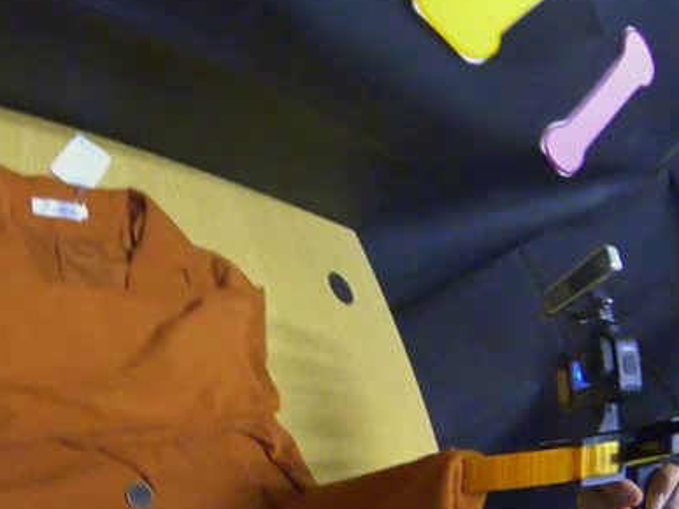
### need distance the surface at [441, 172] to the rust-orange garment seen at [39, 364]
Approximately 60.2 cm.

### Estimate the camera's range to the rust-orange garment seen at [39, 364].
About 32.6 cm.

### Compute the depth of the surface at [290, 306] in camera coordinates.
About 65.0 cm from the camera.

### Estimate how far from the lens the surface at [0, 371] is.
Roughly 29.6 cm from the viewpoint.

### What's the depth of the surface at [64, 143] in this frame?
It's about 49.4 cm away.

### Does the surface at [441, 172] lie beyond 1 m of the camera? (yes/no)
no

